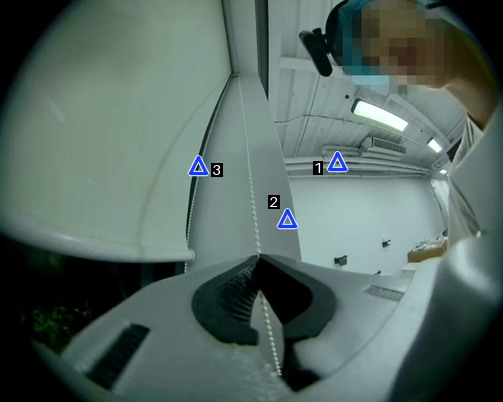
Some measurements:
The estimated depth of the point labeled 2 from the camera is 23 centimetres.
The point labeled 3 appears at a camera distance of 30 centimetres.
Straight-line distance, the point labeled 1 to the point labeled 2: 188 centimetres.
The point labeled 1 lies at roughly 153 centimetres from the camera.
